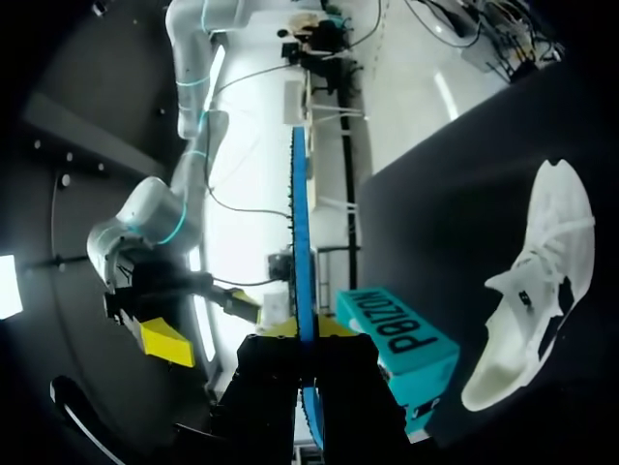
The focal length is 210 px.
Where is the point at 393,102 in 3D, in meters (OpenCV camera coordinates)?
(0.857, -1.414, 1.653)

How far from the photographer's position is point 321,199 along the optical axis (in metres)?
2.727

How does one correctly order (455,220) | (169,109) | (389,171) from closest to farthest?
(455,220) → (389,171) → (169,109)

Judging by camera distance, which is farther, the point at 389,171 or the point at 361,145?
the point at 361,145

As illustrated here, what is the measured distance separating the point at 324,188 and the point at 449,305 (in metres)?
2.977

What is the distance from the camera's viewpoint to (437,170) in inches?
13.55

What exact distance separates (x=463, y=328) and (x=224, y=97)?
423.5 centimetres

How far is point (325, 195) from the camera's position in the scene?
315.6 cm

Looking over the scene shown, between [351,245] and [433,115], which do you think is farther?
[351,245]

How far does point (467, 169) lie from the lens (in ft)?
0.852

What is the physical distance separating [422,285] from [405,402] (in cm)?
26.8

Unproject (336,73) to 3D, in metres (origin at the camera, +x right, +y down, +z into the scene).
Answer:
(0.401, -2.604, 2.429)

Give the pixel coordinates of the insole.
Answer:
(298, 243)

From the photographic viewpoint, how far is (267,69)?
294.9cm

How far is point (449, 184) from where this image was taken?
0.316 metres

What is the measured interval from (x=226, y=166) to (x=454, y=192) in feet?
10.657

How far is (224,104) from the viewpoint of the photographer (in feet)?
9.447

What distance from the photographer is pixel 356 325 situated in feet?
1.810
